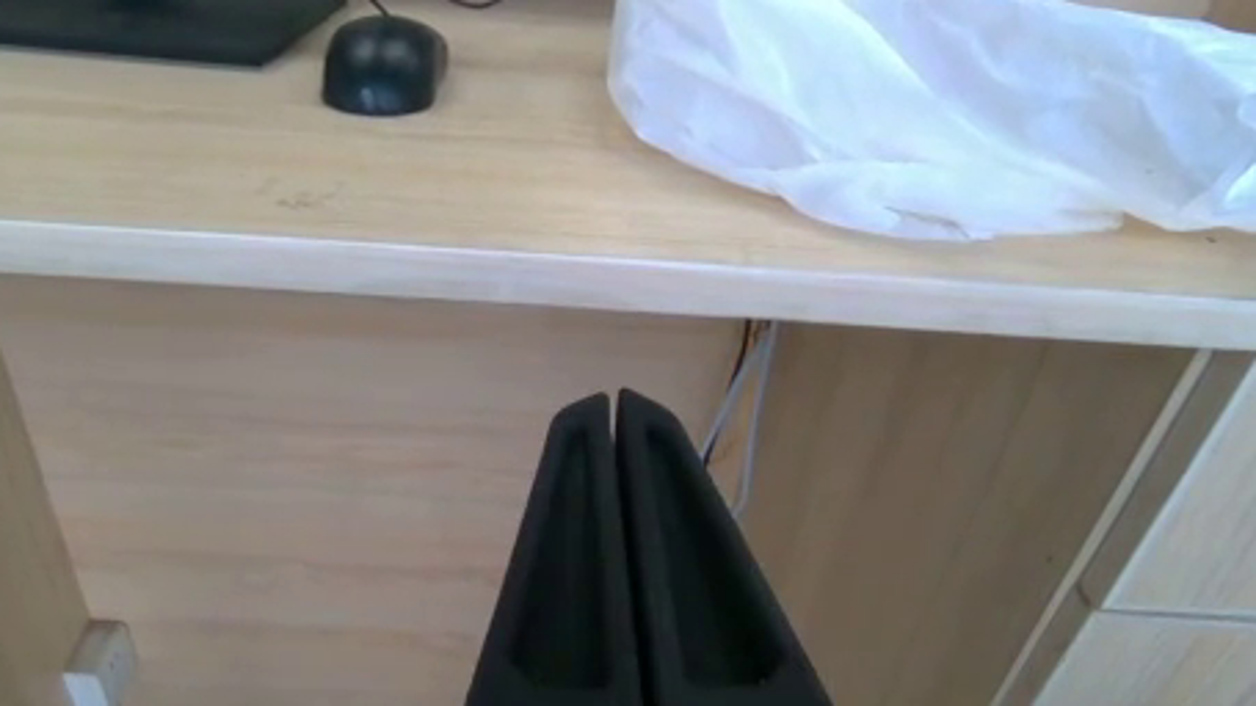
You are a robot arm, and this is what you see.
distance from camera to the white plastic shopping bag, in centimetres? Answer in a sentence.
It's about 29.8 cm away.
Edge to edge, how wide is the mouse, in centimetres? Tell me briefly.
Around 5.2 cm across.
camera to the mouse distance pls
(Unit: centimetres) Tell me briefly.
Around 39.1 cm.
